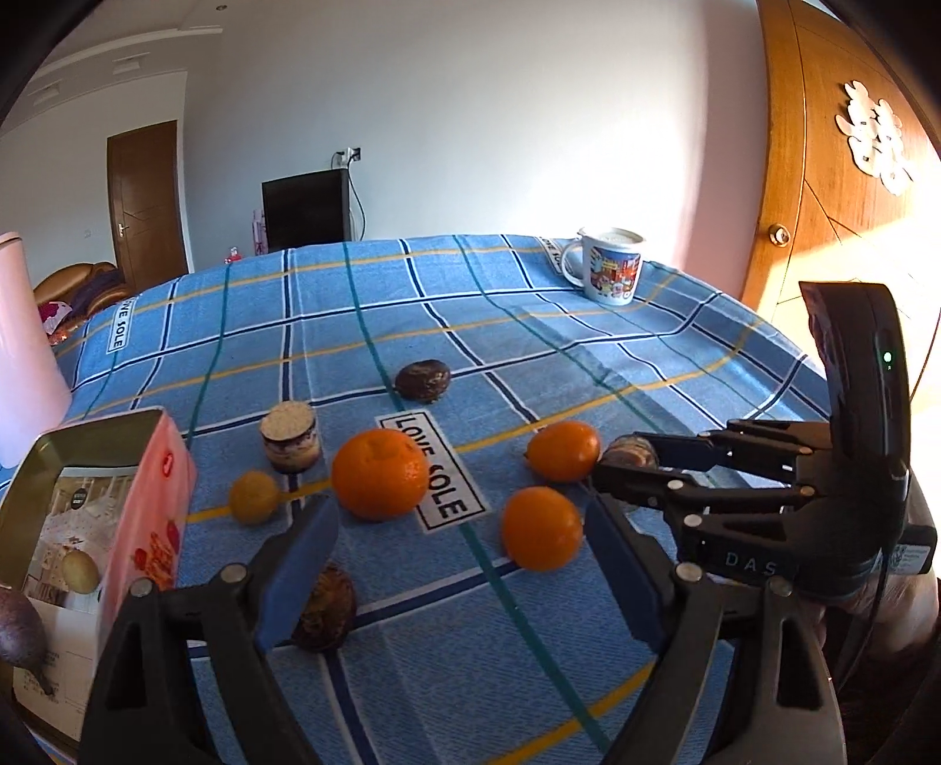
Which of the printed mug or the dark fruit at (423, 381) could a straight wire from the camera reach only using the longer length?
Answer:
the printed mug
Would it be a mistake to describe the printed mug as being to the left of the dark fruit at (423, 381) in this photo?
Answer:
yes
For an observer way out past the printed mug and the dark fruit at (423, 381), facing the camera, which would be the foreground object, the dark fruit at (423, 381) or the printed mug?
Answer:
the printed mug
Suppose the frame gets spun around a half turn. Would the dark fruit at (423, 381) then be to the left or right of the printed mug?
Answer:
right
